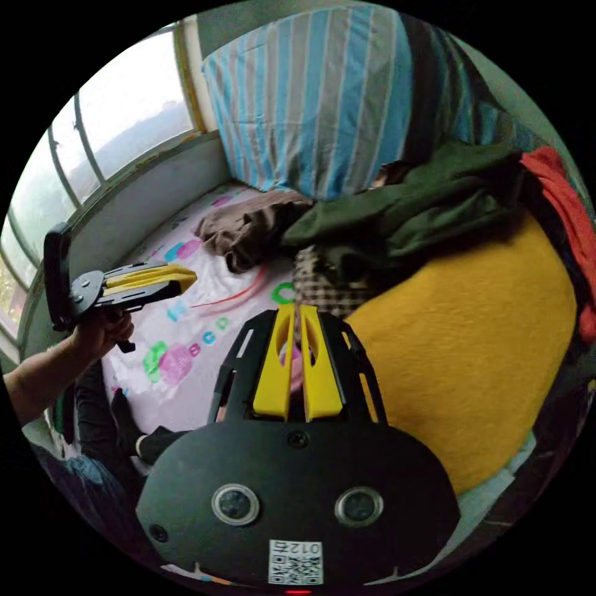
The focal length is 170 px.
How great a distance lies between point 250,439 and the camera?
0.137ft

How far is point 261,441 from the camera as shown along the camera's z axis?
0.137 feet

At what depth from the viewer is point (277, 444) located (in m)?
0.041
